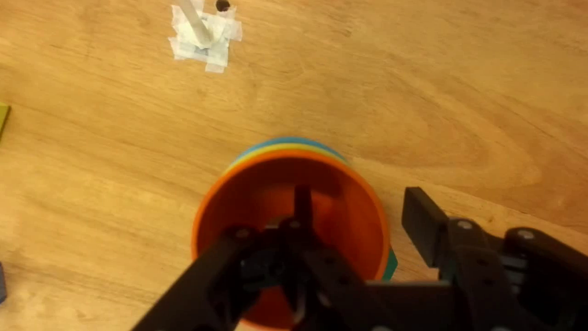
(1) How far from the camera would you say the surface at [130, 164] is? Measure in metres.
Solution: ~0.253 m
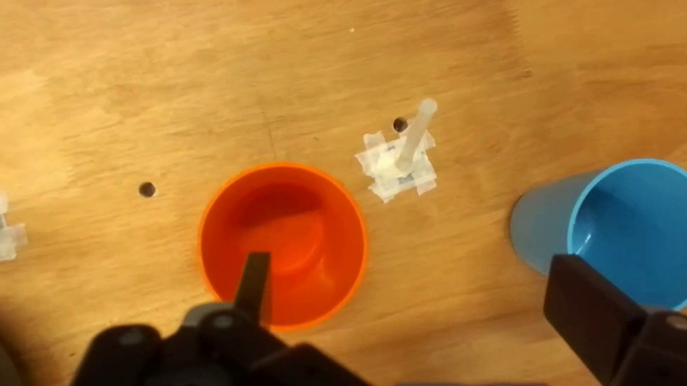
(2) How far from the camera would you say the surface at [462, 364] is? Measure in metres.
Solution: ~0.333 m
